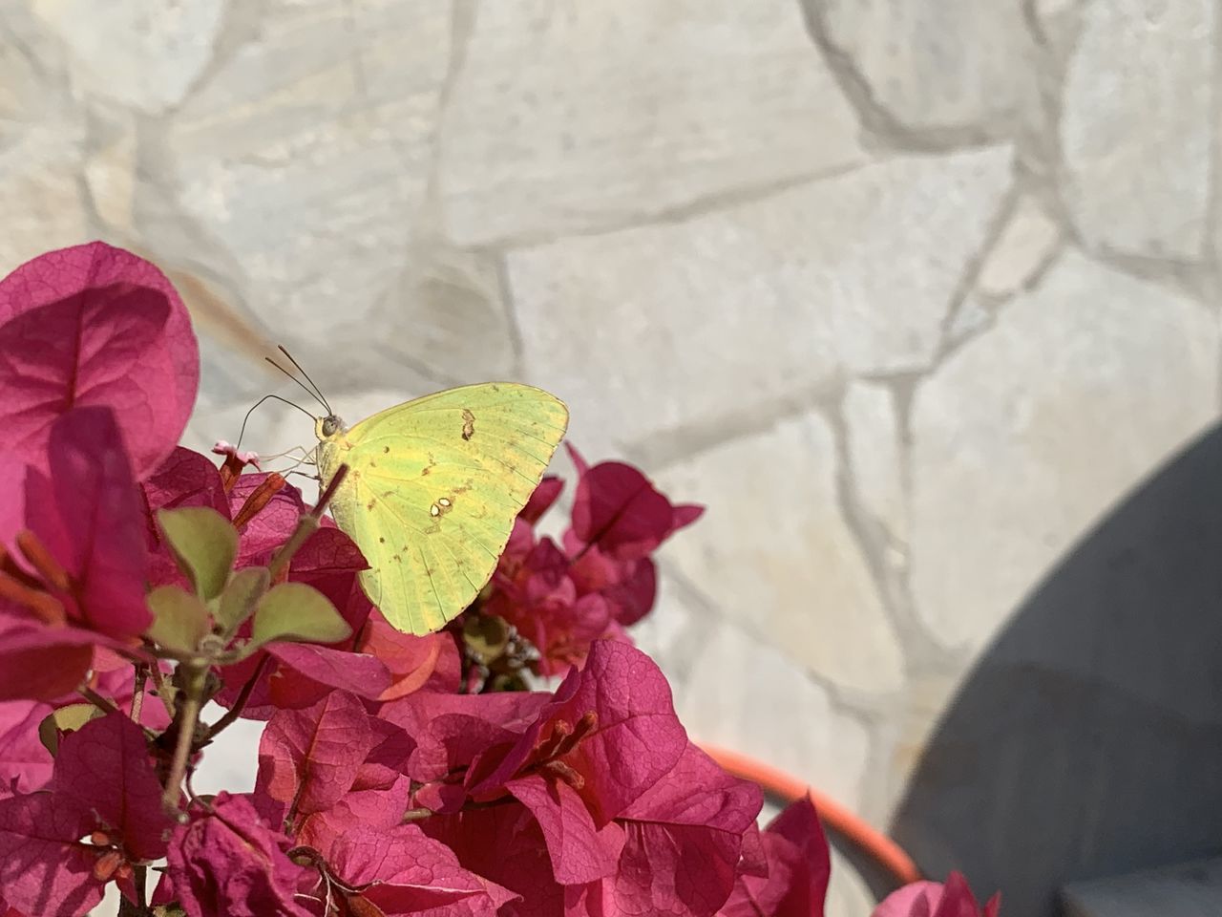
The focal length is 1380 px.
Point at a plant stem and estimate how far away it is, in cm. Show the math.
Position in the image: (184, 735)
Endpoints: (169, 812), (197, 667)
Size in the image = √((197 − 169)² + (812 − 667)²) = 148 px
True size ≈ 1.6 cm
Distance = focal length × true size ÷ size in the image = 1380 × 1.6 ÷ 148 = 14.9 cm
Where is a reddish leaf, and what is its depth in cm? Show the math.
Position in the image: (92, 522)
Endpoints: (70, 413), (116, 634)
Size in the image = √((116 − 70)² + (634 − 413)²) = 226 px
True size ≈ 2.4 cm
Distance = focal length × true size ÷ size in the image = 1380 × 2.4 ÷ 226 = 14.7 cm
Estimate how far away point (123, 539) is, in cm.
14.7
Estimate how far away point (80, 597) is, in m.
0.15
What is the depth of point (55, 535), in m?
0.15
